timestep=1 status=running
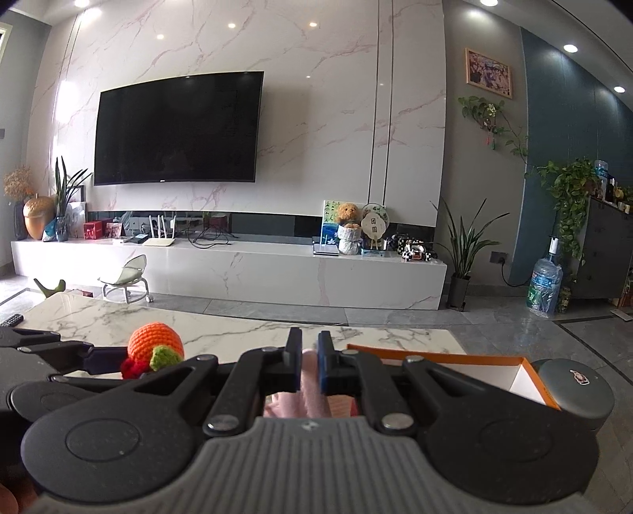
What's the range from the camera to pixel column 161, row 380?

approximately 0.07 m

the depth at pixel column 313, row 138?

approximately 1.70 m

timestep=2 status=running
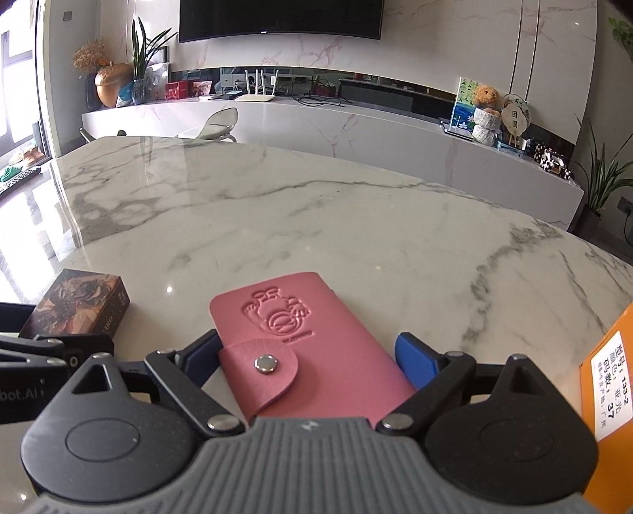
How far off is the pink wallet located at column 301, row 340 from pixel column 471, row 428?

approximately 0.10 m

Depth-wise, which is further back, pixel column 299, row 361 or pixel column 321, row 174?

pixel column 321, row 174

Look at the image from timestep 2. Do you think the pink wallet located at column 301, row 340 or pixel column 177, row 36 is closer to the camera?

the pink wallet located at column 301, row 340

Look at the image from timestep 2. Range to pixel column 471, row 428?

approximately 0.05 m

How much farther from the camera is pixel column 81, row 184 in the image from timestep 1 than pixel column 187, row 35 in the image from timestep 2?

0.44 m

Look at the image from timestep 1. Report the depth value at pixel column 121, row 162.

approximately 1.58 m

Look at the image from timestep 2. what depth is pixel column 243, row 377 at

approximately 0.12 m

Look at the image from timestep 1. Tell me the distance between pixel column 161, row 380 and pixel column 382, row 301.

approximately 1.74 m

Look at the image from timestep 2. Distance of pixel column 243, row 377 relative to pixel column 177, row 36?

approximately 2.17 m

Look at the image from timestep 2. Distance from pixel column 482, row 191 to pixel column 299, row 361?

approximately 1.41 m

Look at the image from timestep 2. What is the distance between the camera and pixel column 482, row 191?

approximately 1.21 m

